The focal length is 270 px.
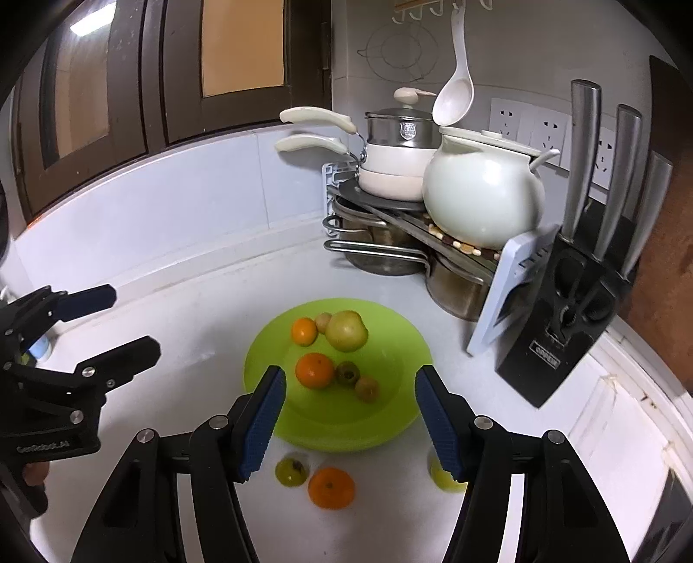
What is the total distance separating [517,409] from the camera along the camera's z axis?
0.829 ft

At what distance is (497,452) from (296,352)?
0.945ft

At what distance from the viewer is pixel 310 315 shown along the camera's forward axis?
0.360 metres

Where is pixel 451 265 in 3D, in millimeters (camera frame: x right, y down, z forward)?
(134, -43, 337)

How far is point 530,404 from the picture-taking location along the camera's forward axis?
10.01 inches

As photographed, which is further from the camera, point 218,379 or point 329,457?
point 218,379

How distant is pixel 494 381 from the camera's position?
28.7 centimetres

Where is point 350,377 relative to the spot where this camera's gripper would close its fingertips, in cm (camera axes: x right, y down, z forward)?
(-0.2, 4.9, 14.8)

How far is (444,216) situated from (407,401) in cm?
20.5

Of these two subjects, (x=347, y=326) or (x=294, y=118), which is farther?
(x=294, y=118)

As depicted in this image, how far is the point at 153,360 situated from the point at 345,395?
0.675 feet

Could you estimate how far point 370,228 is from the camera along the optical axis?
0.406 m

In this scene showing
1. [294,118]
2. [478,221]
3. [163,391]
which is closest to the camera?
[478,221]

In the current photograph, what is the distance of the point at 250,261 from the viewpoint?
1.656ft

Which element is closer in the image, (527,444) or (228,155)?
(527,444)

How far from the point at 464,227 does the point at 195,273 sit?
47.4 cm

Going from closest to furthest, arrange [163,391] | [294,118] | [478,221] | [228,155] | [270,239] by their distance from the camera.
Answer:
[478,221]
[163,391]
[294,118]
[228,155]
[270,239]

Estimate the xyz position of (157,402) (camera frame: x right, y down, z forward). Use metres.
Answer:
(-0.246, 0.133, 0.254)

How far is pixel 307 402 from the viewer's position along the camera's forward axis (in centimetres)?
26.9

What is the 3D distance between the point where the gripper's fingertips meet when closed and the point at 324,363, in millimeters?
151

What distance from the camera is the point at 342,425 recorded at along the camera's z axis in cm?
24.5

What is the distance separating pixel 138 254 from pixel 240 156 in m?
0.270

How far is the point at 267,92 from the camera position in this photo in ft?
1.307

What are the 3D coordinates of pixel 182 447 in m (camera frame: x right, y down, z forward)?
(-0.054, 0.048, 0.063)

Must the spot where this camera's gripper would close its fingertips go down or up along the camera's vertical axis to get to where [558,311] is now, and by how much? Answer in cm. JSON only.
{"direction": "up", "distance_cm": 2.3}

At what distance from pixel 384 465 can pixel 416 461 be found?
32 mm

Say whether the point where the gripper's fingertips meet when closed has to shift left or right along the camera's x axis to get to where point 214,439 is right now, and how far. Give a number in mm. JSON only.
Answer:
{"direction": "left", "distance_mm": 42}
